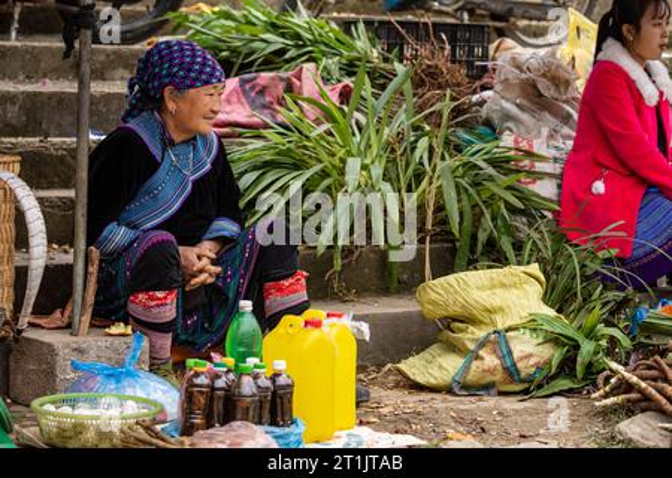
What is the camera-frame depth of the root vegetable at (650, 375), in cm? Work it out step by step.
Edges: (634, 375), (663, 374)
Physical size parallel to the image plane ~ 10.8 cm
Size in the image = sqrt((663 - 634)**2 + (375 - 374)**2) = 29 px
Focal length ~ 2020 px
Depth = focal length * physical size / size in the image = 2020 * 10.8 / 29 = 752.3 cm
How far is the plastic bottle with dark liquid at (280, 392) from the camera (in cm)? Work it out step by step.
Edges: (282, 359), (282, 426)
Physical size parallel to the image plane ~ 22.6 cm
Size in the image = 426 - 359 = 67 px
Depth = focal length * physical size / size in the image = 2020 * 22.6 / 67 = 681.4 cm
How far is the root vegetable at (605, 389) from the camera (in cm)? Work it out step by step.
Edges: (592, 399), (619, 377)
Physical size parallel to the image plane ~ 13.7 cm
Size in the image = sqrt((619 - 592)**2 + (399 - 377)**2) = 35 px
Depth = focal length * physical size / size in the image = 2020 * 13.7 / 35 = 790.7 cm
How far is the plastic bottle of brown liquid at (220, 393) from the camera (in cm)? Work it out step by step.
Edges: (222, 360), (217, 426)
Physical size parallel to the image plane ~ 21.8 cm
Size in the image = sqrt((222 - 217)**2 + (426 - 360)**2) = 66 px
Depth = focal length * physical size / size in the image = 2020 * 21.8 / 66 = 667.2 cm
